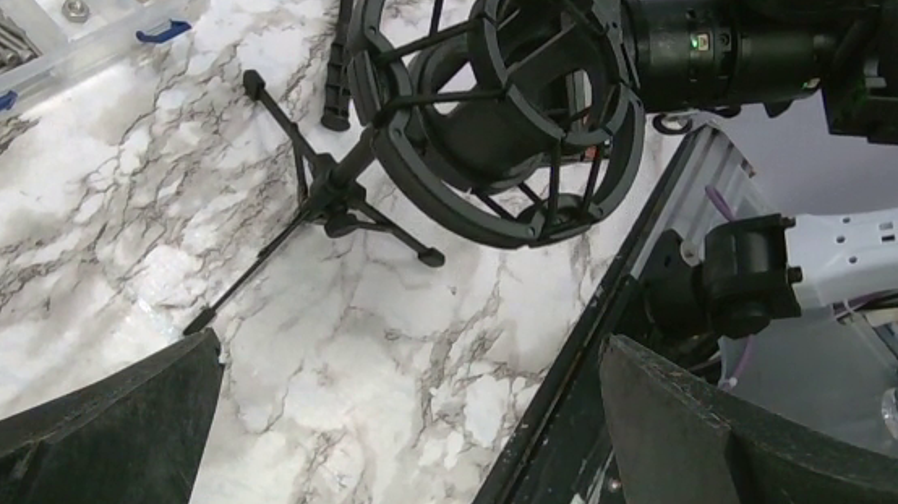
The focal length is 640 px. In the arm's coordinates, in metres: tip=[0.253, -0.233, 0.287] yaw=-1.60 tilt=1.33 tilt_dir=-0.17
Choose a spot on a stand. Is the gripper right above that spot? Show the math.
Stand: pixel (328, 203)
Spot straight below the gripper: (184, 469)
Error right in the picture ≈ 0.049 m
Error up in the picture ≈ 0.157 m
Picture right, in the arm's axes = (cos(yaw), sin(yaw)) = (cos(-1.60), sin(-1.60)) = (-0.029, -1.000)
Picture up, in the arm's axes = (-sin(yaw), cos(yaw)) = (1.000, -0.029)
Move = error right × picture right + error up × picture up = 0.049 × (-0.029, -1.000) + 0.157 × (1.000, -0.029) = (0.156, -0.054) m
Goal = tip + move = (0.253, -0.233) + (0.156, -0.054) = (0.409, -0.287) m
Length of the move = √(0.156² + (-0.054)²) = 0.165 m
Lined up (within 0.02 m)? 0.165 ≥ 0.02, so no
